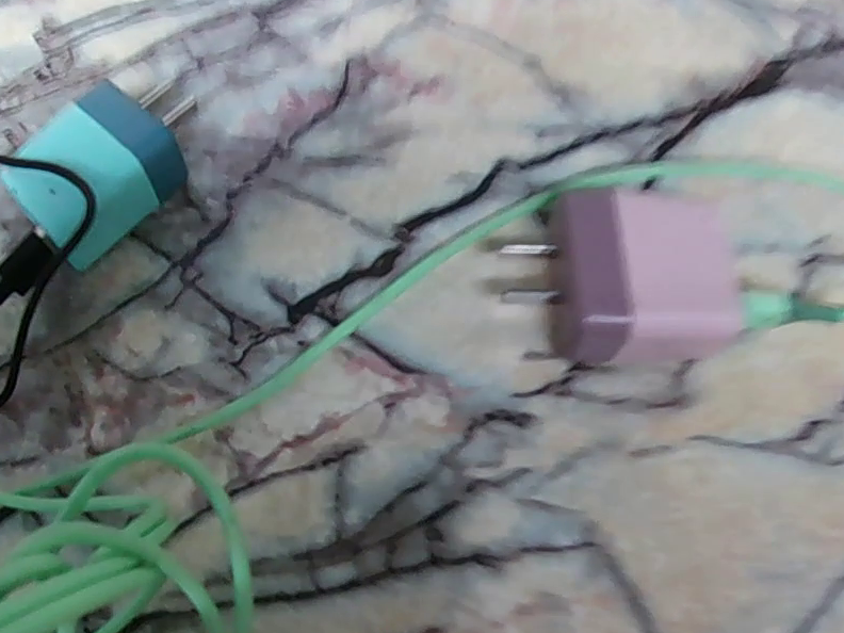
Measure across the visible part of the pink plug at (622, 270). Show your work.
Physical size ≈ 4.5 cm
Opposite edges: (617, 189), (628, 362)
Size in the image = sqrt((628 - 617)^2 + (362 - 189)^2) = 173 px
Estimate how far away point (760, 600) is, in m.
0.169
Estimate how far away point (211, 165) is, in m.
0.208
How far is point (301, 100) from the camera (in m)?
0.216
